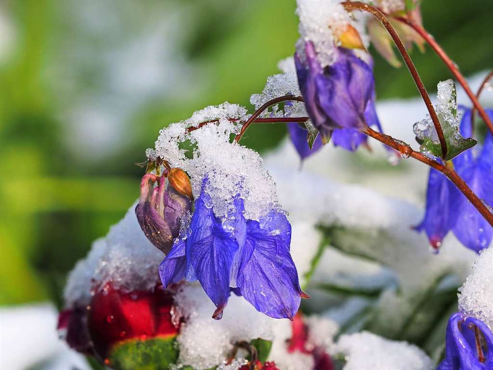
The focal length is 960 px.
Looking at this picture, how long is the red flower @ (124, 327), in millimeters? No need to be exact. Reply in plain English.
The true length of the red flower @ (124, 327), not its pixel size, is 44 millimeters.
What does the drooping bell-shaped flower @ (237, 259) measure across, in millimeters? No need to be exact. Reply in plain English.
The breadth of the drooping bell-shaped flower @ (237, 259) is about 44 millimeters.
Say which is nearer to the lens: the red flower @ (124, 327) or the drooping bell-shaped flower @ (237, 259). Reply in plain English.
Depth-wise, of the red flower @ (124, 327) and the drooping bell-shaped flower @ (237, 259), the nearer is the drooping bell-shaped flower.
